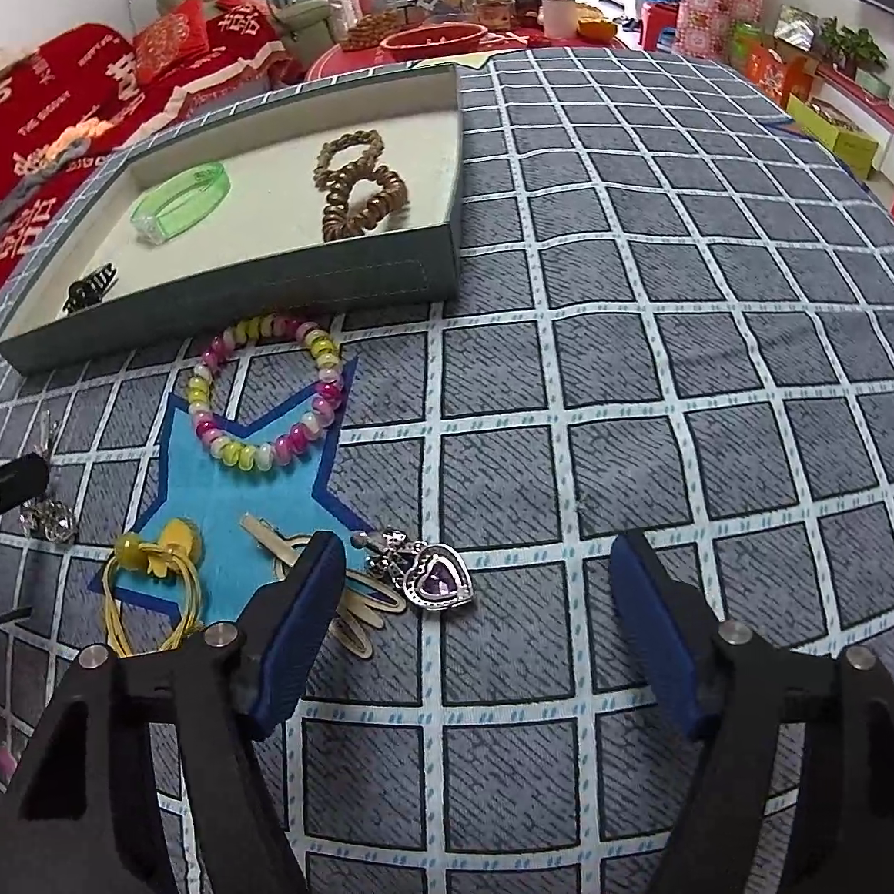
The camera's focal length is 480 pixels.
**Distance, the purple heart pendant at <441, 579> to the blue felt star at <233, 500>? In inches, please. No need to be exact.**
The purple heart pendant at <441, 579> and the blue felt star at <233, 500> are 3 in apart.

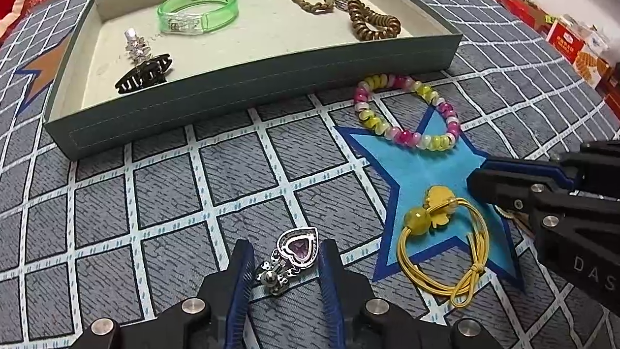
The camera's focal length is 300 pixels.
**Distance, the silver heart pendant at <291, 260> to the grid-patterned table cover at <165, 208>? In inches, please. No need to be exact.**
The silver heart pendant at <291, 260> and the grid-patterned table cover at <165, 208> are 3 in apart.

